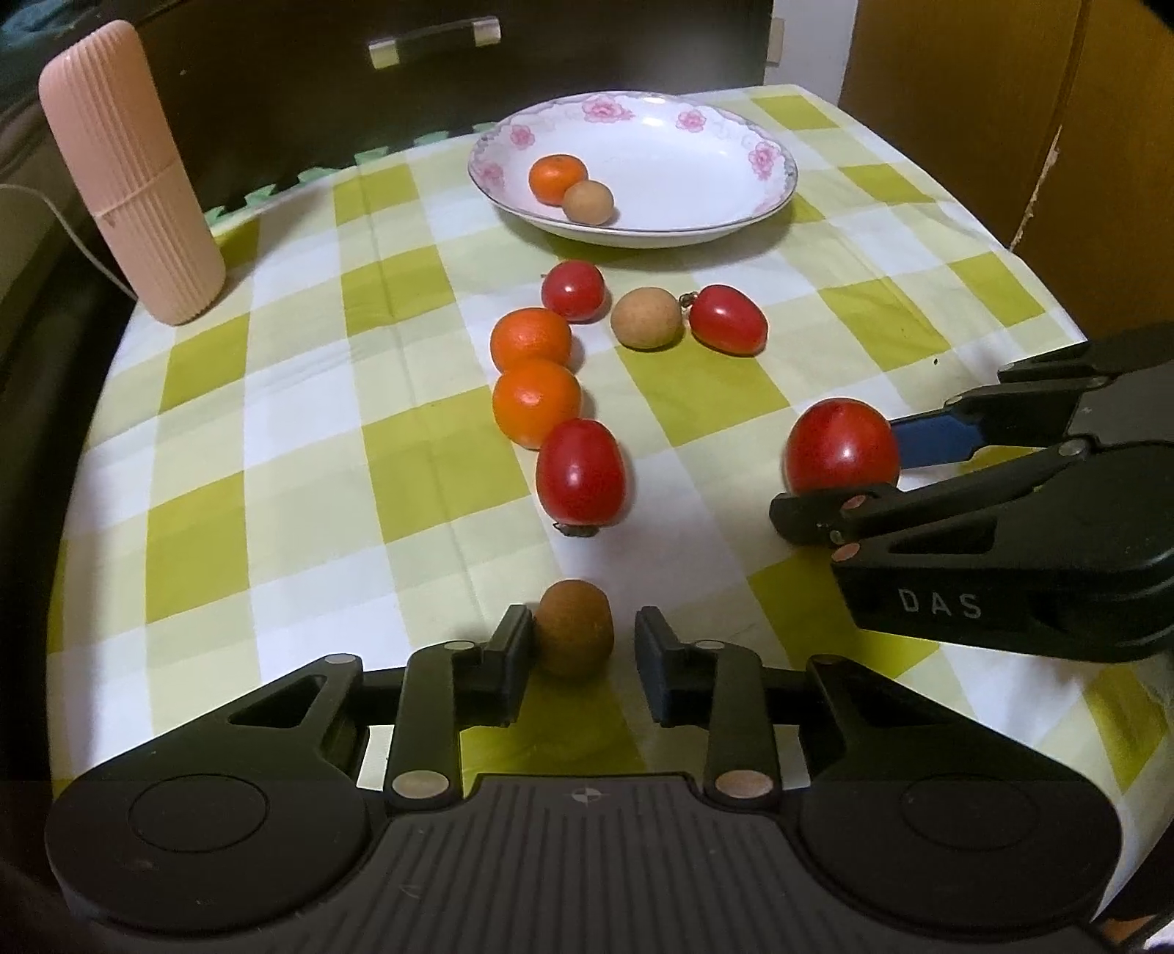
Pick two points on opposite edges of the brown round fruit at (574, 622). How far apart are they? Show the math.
True size ≈ 2.9 cm
Edges: (574, 580), (574, 679)
Size in the image = 679 - 580 = 99 px
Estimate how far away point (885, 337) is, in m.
0.236
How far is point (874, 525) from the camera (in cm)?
12.6
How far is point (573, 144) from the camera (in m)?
0.307
